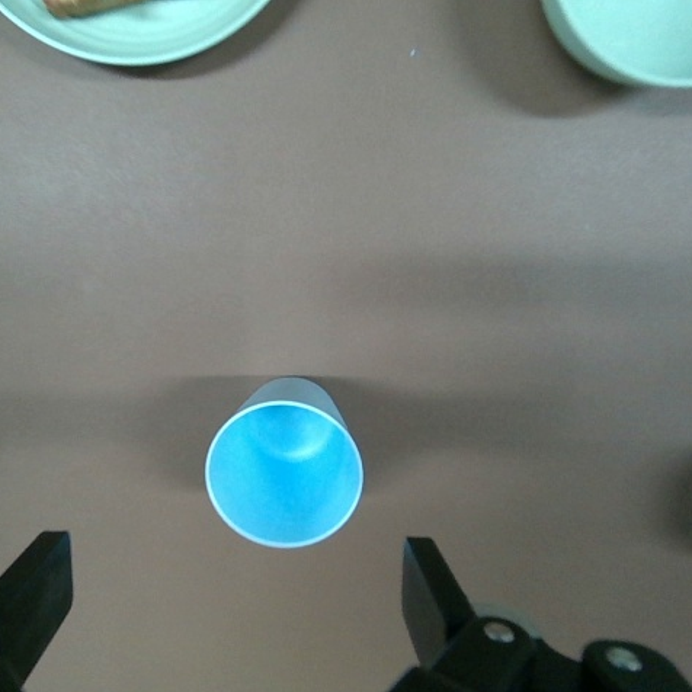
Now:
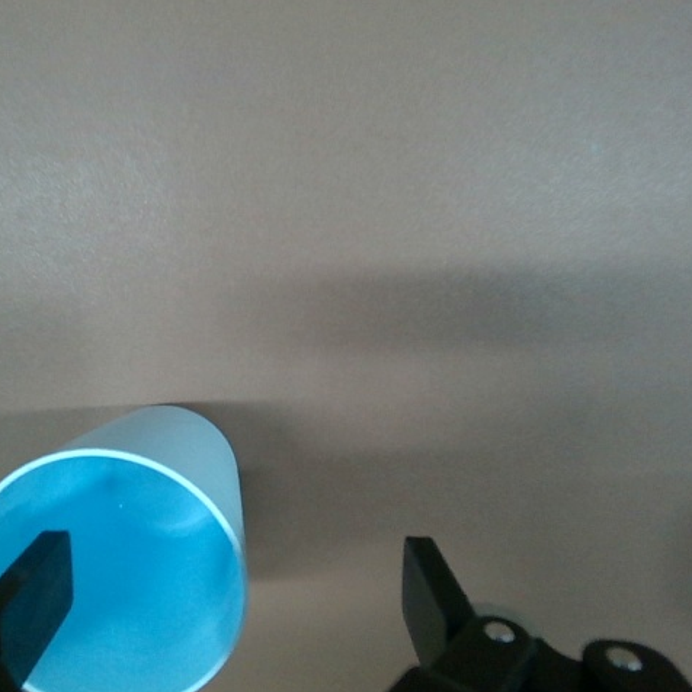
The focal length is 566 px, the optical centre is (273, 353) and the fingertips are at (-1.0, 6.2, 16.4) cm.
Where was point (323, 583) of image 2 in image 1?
[400, 489]
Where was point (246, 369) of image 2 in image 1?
[347, 345]
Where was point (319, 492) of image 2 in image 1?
[398, 429]
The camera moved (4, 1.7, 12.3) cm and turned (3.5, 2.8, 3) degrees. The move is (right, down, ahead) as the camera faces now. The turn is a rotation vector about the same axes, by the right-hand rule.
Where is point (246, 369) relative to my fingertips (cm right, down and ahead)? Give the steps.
In image 1: (347, 345)
Lens distortion: small
Corrected for the turn = (347, 345) rotated by (-3.5, -2.8, -3) degrees = (319, 376)
Parallax in x = 319 − 246 = 73 px
Pixels from centre = 319 − 273 = 46 px
Depth = (focal length × move right − pixels from centre × move ahead) / parallax = (566 × 4 − 46 × 12.3) / 73 = (2264 − 565.8) / 73 = 1698.2 / 73 = 23.3 cm
Right of the camera = (x − centre x) × depth / focal length = (246 − 273) × 23.3 / 566 = -1.1 cm
Down from the camera = (y − centre y) × depth / focal length = (369 − 353) × 23.3 / 566 = 0.7 cm
Offset = (right, down, depth) − fingertips = (-1.1, 0.7, 23.3) − (-1.0, 6.2, 16.4) = (-0.1, -5.5, 6.9) cm
If I closed now, would that point be between the fingertips? no
